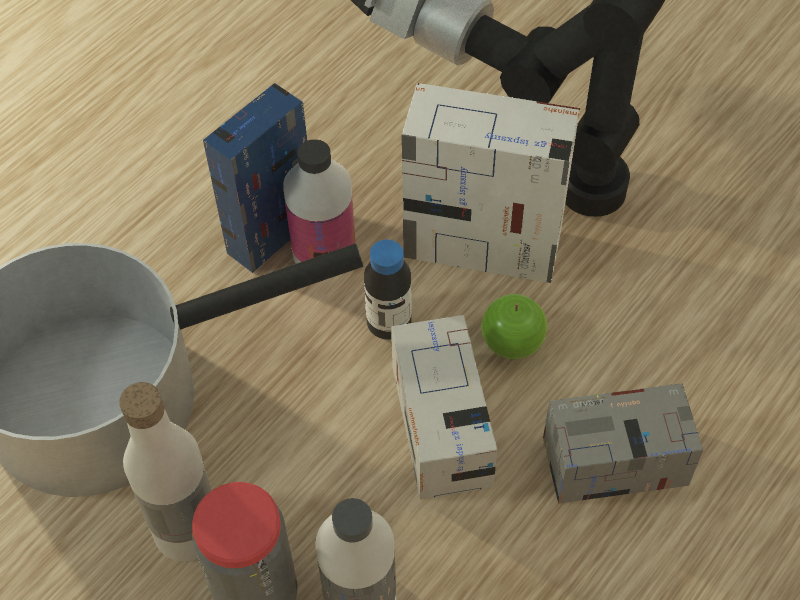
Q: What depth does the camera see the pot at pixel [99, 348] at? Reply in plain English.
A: It's about 122.0 cm away.
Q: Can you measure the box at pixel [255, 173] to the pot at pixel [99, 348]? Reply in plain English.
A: Somewhere around 23.0 cm.
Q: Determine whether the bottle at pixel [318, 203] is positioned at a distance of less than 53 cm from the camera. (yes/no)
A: no
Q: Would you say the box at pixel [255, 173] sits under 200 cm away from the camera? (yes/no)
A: yes
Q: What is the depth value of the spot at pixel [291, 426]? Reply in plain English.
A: 117.5 cm.
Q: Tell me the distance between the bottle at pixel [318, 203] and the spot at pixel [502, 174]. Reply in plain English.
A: About 17.2 cm, straight-line.
